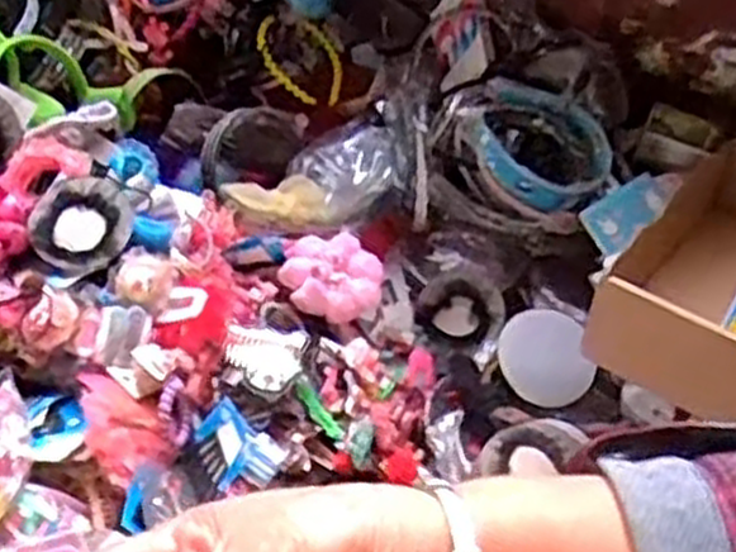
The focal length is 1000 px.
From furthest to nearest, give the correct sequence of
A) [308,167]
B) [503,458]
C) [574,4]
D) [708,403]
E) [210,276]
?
[574,4] > [308,167] > [210,276] > [503,458] > [708,403]

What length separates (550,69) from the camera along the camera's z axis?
1.201 meters

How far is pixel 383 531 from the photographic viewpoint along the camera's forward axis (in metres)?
0.286

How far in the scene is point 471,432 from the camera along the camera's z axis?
3.063 feet

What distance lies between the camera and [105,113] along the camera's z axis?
1010 millimetres

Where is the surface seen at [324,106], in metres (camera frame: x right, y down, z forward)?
(-0.055, -0.216, 1.277)

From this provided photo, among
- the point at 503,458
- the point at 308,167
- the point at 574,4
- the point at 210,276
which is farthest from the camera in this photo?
the point at 574,4

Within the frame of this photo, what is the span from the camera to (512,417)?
3.041 feet

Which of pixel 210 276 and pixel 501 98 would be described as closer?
pixel 210 276

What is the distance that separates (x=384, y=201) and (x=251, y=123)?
0.200m

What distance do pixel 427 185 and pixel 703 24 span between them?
45.1 centimetres

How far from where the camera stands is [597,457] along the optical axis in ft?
1.081

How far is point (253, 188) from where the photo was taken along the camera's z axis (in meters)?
1.095

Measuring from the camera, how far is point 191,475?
87.7 centimetres

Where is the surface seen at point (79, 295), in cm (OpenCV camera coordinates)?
(-25.9, 1.8, 89.1)

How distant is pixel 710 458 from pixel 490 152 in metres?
0.731

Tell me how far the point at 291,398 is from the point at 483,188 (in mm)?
314

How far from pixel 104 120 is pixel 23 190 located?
109mm

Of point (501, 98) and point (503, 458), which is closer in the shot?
point (503, 458)

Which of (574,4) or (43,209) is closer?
(43,209)

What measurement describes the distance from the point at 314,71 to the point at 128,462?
2.246ft

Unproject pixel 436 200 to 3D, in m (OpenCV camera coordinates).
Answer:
(0.074, -0.082, 1.090)

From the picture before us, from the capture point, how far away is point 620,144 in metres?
1.214
